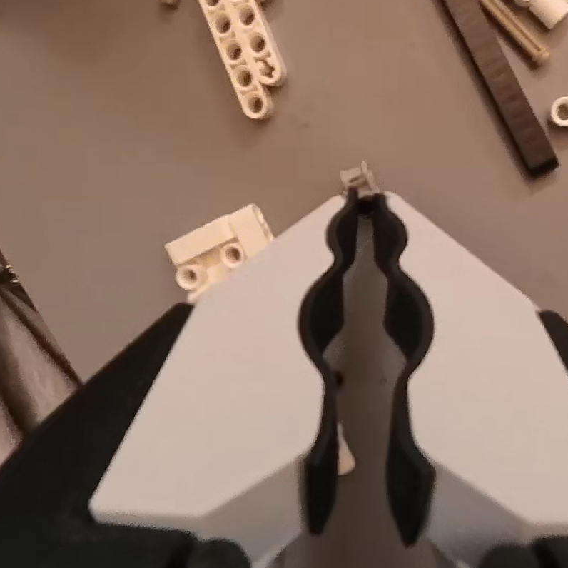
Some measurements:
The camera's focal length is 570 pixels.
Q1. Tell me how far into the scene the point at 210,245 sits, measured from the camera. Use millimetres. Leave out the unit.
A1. 180

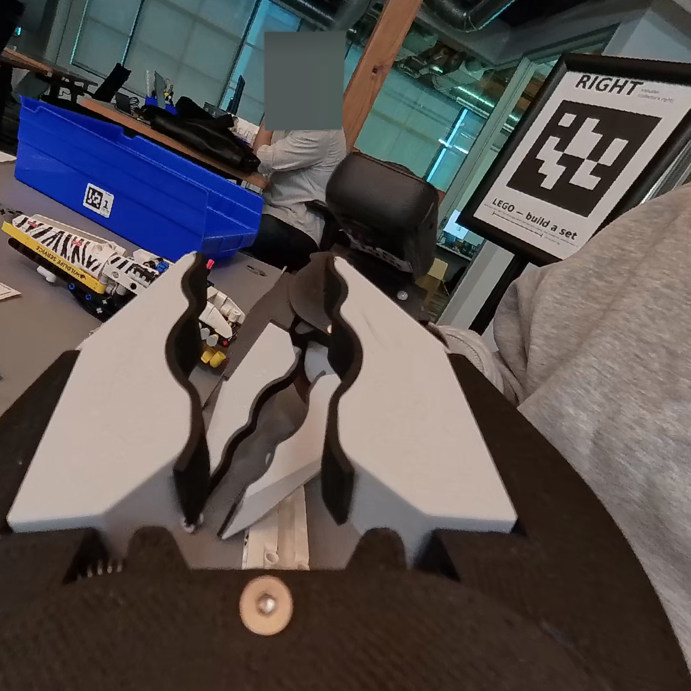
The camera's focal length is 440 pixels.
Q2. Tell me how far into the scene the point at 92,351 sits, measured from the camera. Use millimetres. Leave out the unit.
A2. 86

